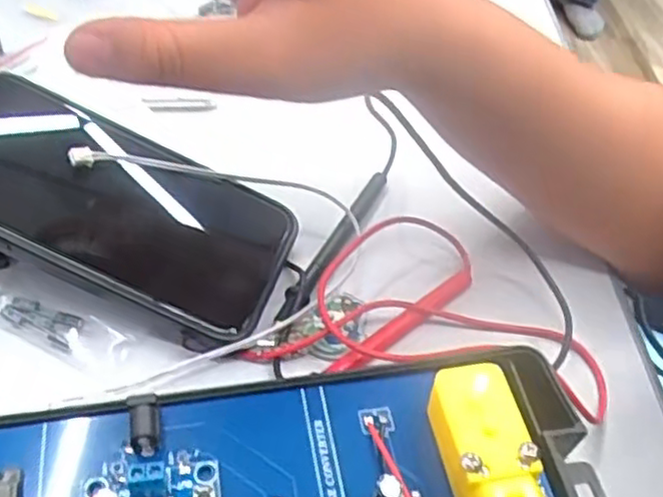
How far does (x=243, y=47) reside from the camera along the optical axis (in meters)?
0.194

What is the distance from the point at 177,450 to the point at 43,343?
0.095 m

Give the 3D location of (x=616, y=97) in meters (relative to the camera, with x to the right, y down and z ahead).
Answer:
(0.117, -0.062, 0.284)

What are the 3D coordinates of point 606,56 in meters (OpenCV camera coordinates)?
(0.594, -0.414, 1.491)

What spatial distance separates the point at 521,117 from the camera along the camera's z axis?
259 mm

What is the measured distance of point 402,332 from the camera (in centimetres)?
28.9

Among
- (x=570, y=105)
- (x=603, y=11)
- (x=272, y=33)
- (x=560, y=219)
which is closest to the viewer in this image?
(x=272, y=33)

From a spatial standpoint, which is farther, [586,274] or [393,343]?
[586,274]

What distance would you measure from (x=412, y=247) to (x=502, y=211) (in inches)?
1.83

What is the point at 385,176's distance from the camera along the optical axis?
13.69 inches

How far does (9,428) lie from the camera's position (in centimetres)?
21.4

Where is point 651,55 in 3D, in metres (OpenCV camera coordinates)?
(0.707, -0.426, 1.525)

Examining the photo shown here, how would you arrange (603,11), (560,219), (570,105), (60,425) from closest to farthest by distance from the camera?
(60,425), (570,105), (560,219), (603,11)

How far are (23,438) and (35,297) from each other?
0.306 feet

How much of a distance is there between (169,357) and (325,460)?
89 mm

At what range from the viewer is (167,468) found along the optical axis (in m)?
0.209

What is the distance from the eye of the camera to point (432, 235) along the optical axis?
0.325 m

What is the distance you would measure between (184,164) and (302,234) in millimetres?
63

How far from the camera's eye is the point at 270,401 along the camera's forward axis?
0.744 feet

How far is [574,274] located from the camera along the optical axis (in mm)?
323

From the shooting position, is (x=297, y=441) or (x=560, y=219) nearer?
(x=297, y=441)

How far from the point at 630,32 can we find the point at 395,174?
1417 millimetres

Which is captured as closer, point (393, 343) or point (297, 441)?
point (297, 441)
